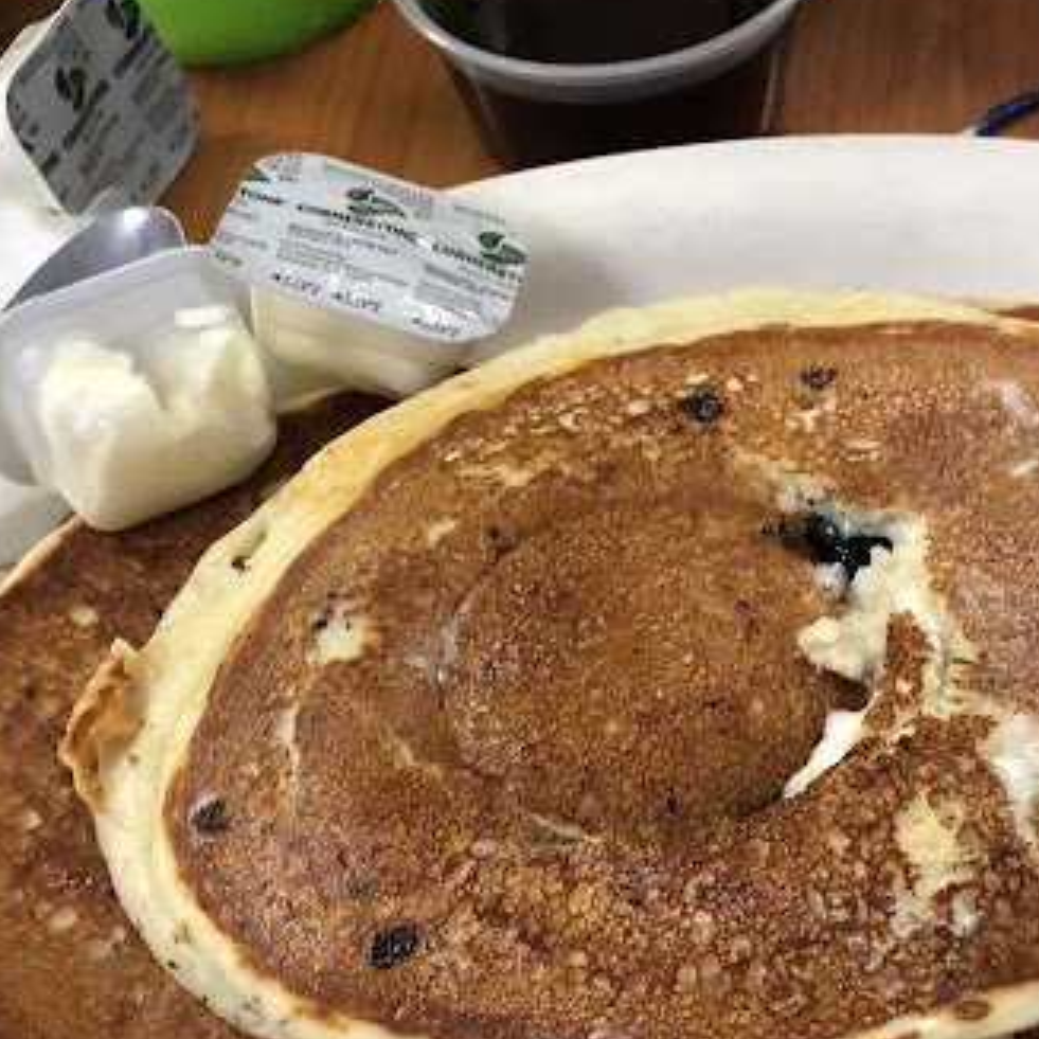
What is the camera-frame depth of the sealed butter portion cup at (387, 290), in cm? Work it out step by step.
Edge pixels: (213, 234), (507, 324)
Actual span parallel to the image plane ≈ 4.6 cm
Apparent span = √((507 - 213)² + (324 - 234)²) = 307 px
Focal length ≈ 2200 px
Distance = focal length × actual span / apparent span = 2200 × 4.6 / 307 = 33.0 cm
